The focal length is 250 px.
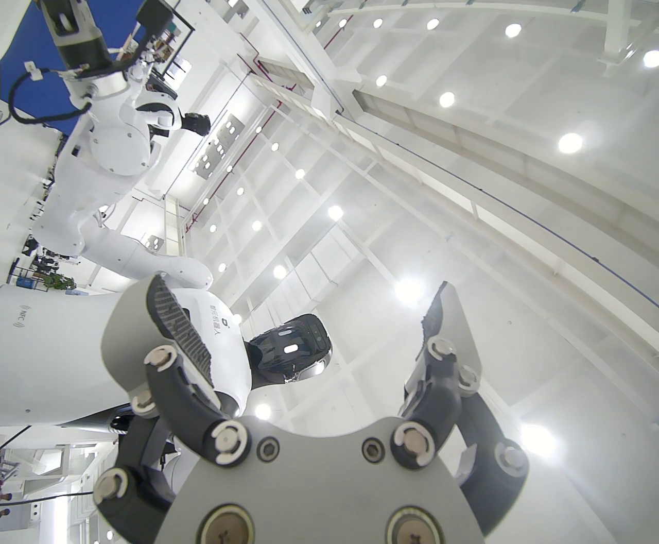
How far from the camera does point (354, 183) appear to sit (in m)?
5.360

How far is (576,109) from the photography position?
2.811m

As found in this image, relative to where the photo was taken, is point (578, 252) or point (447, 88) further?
point (447, 88)

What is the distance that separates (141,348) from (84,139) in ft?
1.357

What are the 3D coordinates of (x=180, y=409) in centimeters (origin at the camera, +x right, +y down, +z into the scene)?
(-4.0, 3.7, 6.7)

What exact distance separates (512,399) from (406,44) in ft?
21.844

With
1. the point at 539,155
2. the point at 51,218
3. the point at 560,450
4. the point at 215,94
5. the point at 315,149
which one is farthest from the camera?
the point at 215,94

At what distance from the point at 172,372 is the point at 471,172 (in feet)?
15.601

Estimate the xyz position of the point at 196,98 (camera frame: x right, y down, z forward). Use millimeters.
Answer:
(-3542, -5118, 6701)

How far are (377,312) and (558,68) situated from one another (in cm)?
443.8

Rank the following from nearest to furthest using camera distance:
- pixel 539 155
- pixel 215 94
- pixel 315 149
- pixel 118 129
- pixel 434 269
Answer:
pixel 118 129 < pixel 539 155 < pixel 434 269 < pixel 315 149 < pixel 215 94

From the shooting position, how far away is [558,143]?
113.33 inches

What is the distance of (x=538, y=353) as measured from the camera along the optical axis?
2.762 m

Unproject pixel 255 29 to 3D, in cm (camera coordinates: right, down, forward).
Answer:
(-180.8, -680.5, 630.0)

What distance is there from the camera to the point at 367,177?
5.148m

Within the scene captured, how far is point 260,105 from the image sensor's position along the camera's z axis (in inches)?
306.18

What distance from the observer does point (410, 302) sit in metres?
3.896

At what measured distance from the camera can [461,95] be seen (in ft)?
12.645

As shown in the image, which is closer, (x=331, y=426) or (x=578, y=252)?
(x=578, y=252)

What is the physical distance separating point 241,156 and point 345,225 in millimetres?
5341

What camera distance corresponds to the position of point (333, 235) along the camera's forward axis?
5.253 m

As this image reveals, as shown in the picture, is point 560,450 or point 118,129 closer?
point 118,129

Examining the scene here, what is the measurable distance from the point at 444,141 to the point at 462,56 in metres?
1.522
